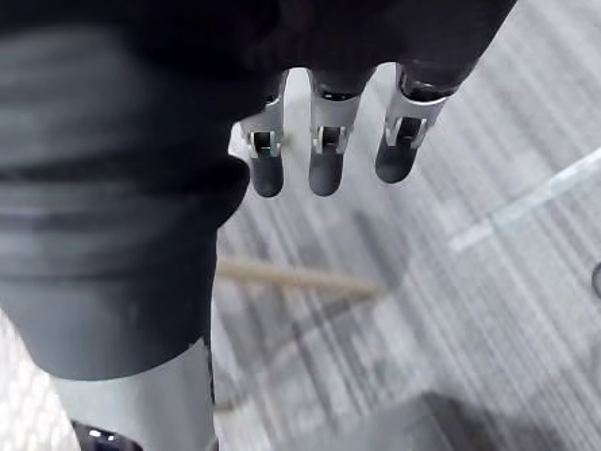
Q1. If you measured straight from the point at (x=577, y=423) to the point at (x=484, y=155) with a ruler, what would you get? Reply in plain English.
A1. They're about 35.6 cm apart.

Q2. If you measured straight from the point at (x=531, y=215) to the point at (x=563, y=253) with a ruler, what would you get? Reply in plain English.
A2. They're about 6.1 cm apart.

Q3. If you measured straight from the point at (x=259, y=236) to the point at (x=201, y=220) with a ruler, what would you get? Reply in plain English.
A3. They're about 71.5 cm apart.

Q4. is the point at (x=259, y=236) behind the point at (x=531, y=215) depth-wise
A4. Yes.

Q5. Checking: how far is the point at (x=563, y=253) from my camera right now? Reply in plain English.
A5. Depth: 51.4 cm.

